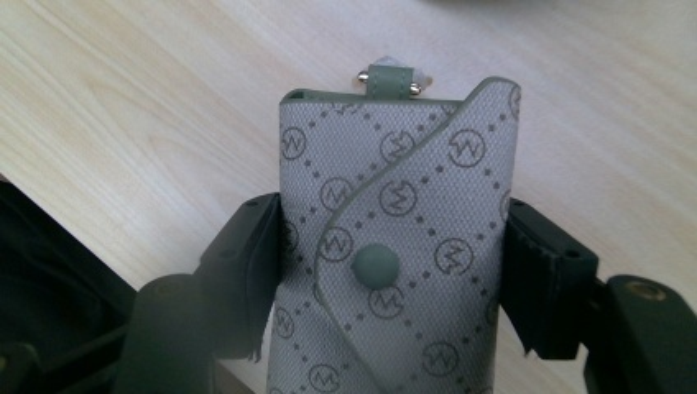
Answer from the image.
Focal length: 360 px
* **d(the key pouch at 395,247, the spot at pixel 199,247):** 13 centimetres
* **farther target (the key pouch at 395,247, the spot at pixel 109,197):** the spot at pixel 109,197
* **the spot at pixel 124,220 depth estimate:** 18 centimetres
